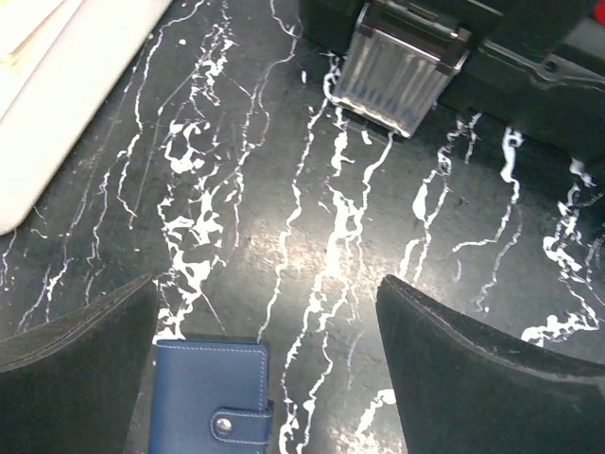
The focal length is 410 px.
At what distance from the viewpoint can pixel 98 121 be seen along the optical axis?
1.017ft

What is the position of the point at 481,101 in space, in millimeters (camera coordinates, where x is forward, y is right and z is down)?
(305, 128, -90)

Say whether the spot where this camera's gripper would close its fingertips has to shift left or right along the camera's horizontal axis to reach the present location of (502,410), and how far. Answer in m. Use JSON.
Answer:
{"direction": "right", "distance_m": 0.053}

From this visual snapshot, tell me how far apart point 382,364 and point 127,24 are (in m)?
0.304

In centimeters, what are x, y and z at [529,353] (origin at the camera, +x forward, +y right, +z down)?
(8.1, 4.3, 2.4)

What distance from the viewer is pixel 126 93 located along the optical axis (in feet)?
1.034

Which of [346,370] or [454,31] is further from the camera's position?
[346,370]

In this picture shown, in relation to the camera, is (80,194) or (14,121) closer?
(14,121)

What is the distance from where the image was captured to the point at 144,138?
31.0cm

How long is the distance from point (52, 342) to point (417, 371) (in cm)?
8.7

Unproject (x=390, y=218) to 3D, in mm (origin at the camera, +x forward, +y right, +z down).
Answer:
(311, 65, -7)

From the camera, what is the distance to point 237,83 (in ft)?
1.055

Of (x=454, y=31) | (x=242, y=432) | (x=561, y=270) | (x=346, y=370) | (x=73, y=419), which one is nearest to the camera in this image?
(x=73, y=419)

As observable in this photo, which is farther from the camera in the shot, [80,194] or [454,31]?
[80,194]

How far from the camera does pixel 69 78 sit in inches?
10.05

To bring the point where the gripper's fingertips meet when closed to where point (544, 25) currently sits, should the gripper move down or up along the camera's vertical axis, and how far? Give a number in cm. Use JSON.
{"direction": "up", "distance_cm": 11.3}

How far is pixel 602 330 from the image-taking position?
0.306m

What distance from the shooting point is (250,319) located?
292 millimetres

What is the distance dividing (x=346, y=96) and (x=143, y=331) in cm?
23.7

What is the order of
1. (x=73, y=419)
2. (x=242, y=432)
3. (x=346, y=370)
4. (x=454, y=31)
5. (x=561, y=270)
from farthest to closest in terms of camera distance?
(x=561, y=270)
(x=346, y=370)
(x=242, y=432)
(x=454, y=31)
(x=73, y=419)

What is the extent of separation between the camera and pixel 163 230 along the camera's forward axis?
299 mm

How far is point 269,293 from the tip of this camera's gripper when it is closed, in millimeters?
150

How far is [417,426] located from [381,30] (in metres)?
0.215

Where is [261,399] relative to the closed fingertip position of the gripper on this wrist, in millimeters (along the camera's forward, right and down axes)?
(122, -8, 96)

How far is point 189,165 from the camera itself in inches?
12.13

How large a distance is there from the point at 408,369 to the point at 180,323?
211 millimetres
